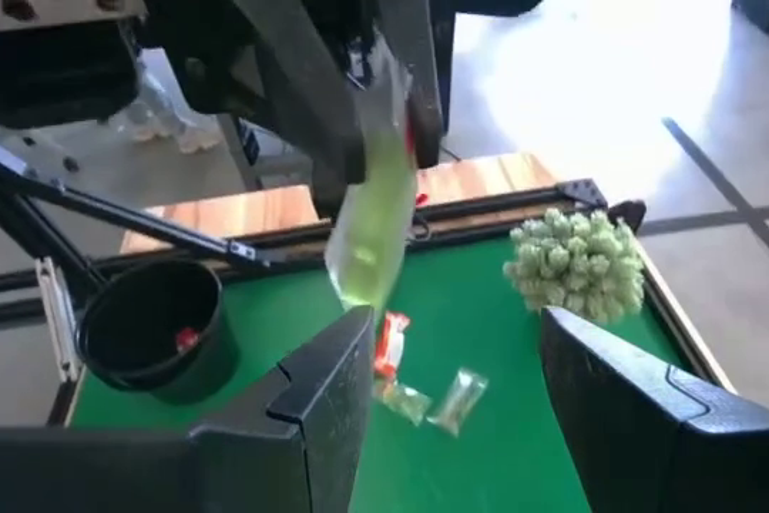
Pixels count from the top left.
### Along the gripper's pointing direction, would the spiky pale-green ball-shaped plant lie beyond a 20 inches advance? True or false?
False.

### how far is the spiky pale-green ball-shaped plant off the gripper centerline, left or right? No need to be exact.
Centering the tool tip on the spiky pale-green ball-shaped plant calls for a sideways translation of 6 inches to the right.

